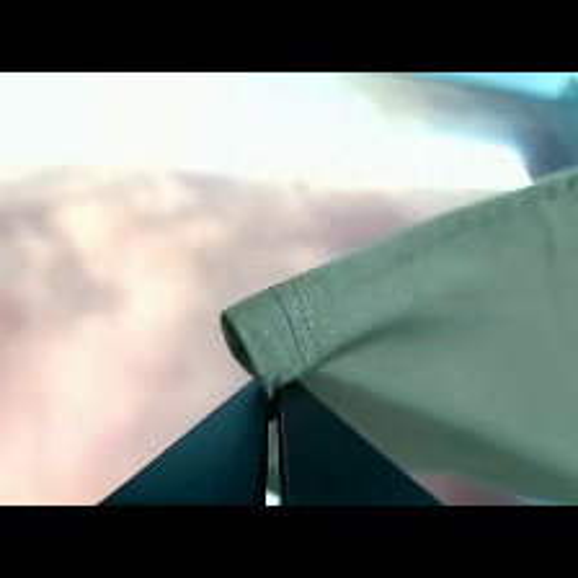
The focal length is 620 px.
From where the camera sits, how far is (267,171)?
825 millimetres

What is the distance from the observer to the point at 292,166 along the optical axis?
0.845 m

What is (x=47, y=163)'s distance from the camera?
27.87 inches

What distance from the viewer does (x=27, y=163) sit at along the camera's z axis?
69.8cm
